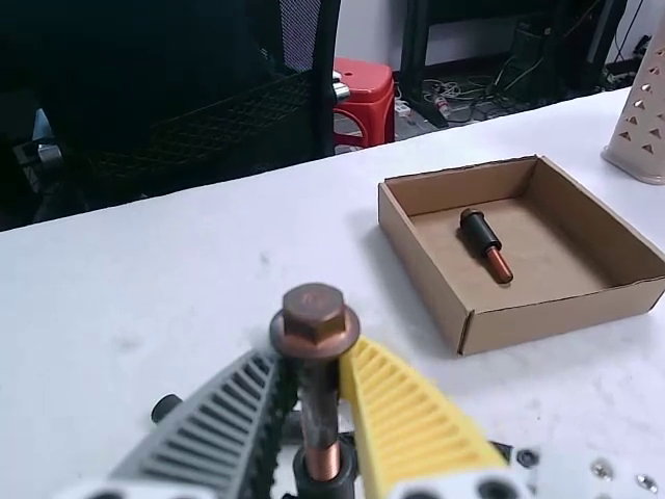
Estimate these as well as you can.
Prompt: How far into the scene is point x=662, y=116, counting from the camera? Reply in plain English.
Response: 0.425 metres or so.

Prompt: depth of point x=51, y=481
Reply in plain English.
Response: I'd estimate 0.252 metres.

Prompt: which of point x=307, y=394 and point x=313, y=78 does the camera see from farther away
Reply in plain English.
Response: Point x=313, y=78, it's more distant.

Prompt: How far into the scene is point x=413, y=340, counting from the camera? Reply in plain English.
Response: It's about 0.319 metres away.

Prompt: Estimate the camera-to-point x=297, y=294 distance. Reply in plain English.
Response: 0.115 metres.

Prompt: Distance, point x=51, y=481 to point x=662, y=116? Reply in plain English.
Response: That's roughly 0.542 metres.

